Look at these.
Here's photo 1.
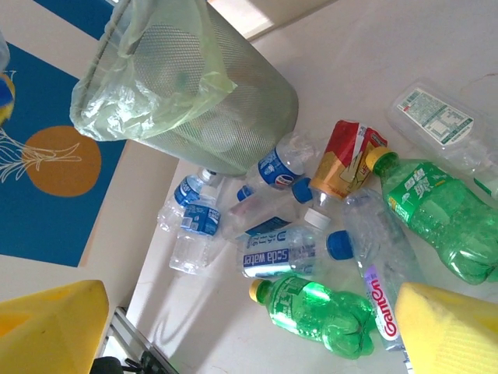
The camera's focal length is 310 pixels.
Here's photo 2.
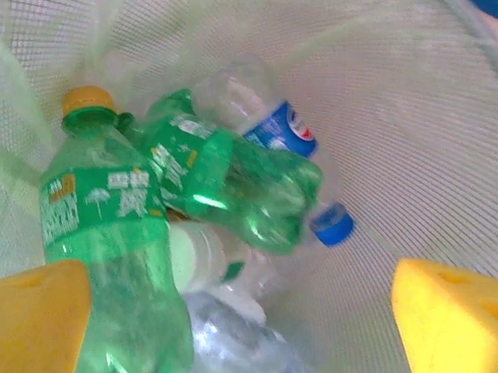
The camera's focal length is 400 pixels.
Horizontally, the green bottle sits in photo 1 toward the right.
